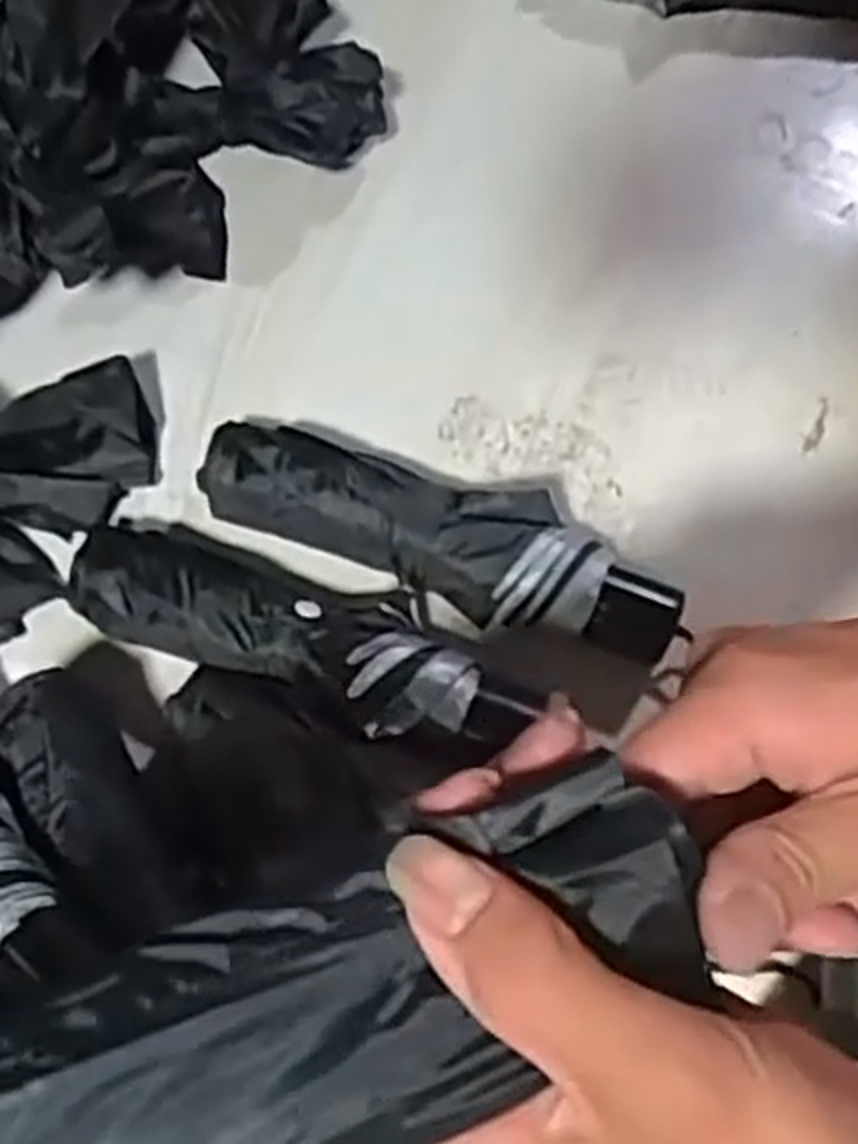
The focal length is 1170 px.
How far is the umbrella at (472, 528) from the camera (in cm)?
57.9
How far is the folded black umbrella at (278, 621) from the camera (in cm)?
56.2
